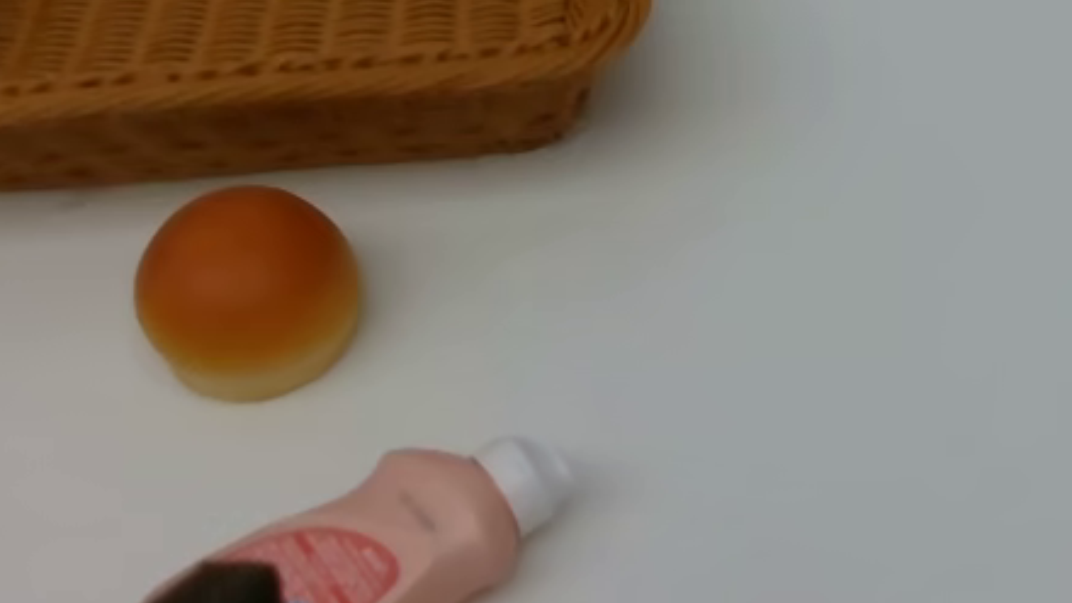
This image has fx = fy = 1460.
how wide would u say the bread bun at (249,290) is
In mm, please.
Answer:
around 65 millimeters
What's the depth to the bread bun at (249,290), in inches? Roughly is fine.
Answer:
around 18 inches
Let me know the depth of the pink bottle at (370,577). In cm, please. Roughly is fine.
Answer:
around 39 centimeters
